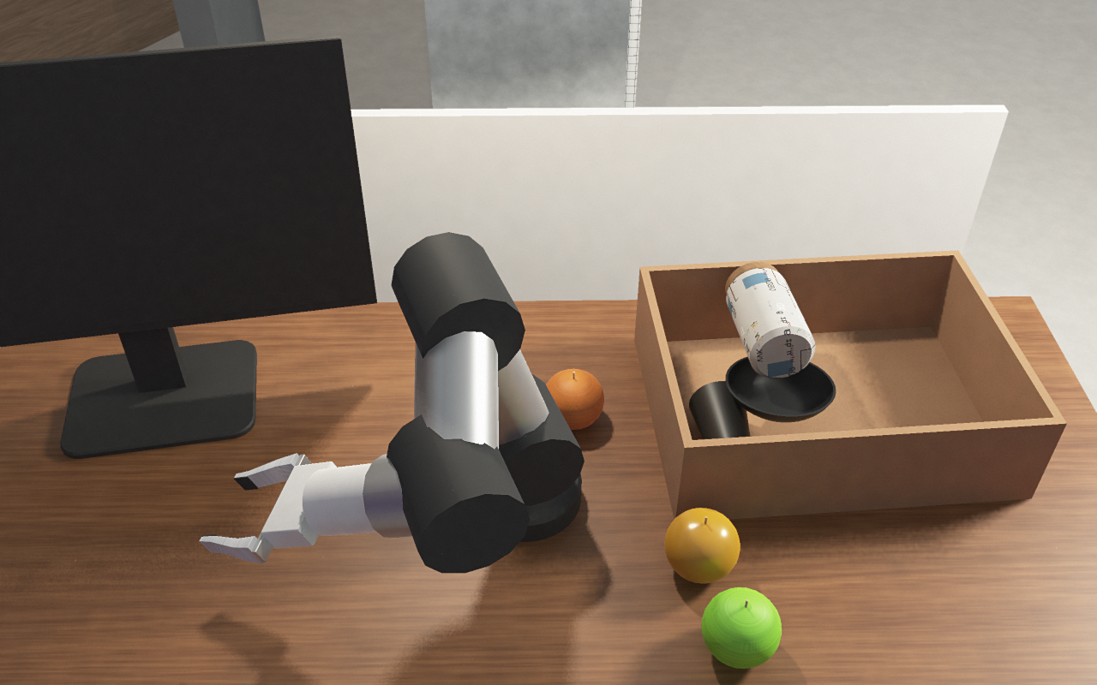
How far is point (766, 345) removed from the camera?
46.10 inches

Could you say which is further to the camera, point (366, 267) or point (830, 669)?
point (366, 267)

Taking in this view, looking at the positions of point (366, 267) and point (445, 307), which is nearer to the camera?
point (445, 307)

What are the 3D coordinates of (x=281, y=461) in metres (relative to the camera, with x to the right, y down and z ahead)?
(-0.256, 0.114, 1.019)

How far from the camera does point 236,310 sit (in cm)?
121.8

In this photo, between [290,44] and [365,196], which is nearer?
[290,44]

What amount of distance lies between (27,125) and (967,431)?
98.4 centimetres

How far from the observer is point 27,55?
3.31 metres

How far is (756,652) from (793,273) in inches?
20.07

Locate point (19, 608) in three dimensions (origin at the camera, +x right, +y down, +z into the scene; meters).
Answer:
(-0.532, 0.268, 1.067)

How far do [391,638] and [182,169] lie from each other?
1.707ft

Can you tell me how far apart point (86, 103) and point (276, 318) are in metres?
0.44

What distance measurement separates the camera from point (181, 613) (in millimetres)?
1063

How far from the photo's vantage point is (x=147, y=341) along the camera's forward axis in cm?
123.6

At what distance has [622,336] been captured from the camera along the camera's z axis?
137.9 centimetres

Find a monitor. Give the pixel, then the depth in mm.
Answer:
[175,223], 1129 mm

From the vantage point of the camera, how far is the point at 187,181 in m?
1.10

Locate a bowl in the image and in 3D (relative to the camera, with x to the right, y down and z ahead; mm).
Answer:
[781, 393], at (268, 59, 1224)

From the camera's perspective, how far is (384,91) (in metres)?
3.45
